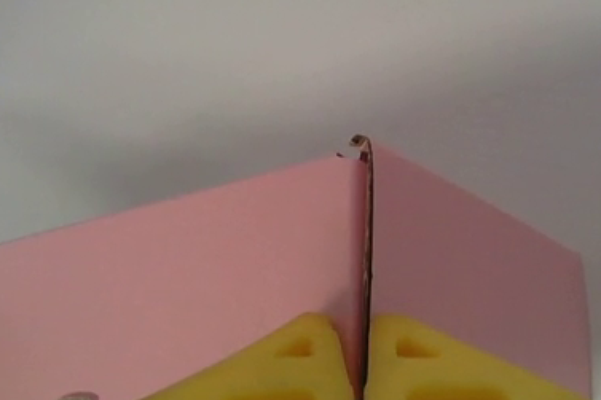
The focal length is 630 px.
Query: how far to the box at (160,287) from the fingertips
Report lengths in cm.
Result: Around 5cm
